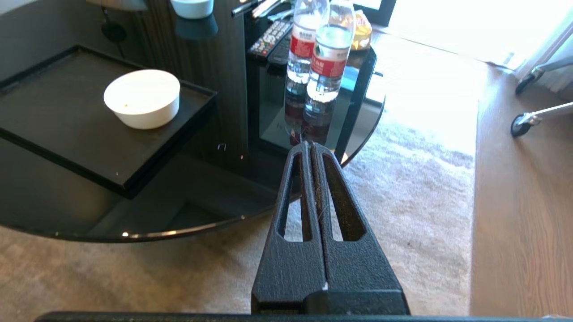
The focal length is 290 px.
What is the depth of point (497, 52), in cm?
165.8
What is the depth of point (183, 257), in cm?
79.6
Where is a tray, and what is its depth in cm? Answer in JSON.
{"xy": [54, 111], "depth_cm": 49.5}
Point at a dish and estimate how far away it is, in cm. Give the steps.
Location: (142, 97)
Endpoints: (103, 99), (179, 99)
Span in the image = 179 - 103 = 76 px
True span: about 11.9 cm
Distance = focal length * true span / span in the image = 290 * 11.9 / 76 = 45.4 cm
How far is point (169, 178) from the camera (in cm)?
42.5
